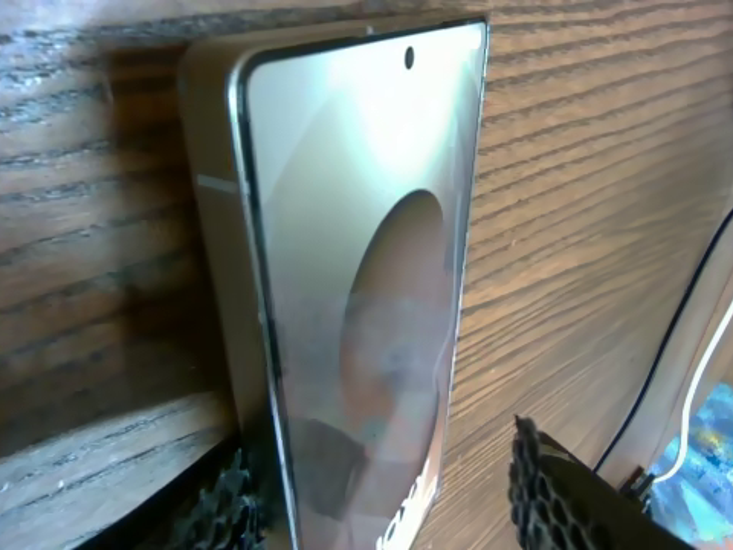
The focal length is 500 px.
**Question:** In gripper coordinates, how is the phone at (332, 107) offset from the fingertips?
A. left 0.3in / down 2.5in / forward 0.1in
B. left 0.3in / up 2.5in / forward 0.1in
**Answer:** B. left 0.3in / up 2.5in / forward 0.1in

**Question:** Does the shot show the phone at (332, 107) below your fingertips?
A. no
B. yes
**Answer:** A. no

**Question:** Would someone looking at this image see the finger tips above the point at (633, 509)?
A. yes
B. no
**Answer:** A. yes

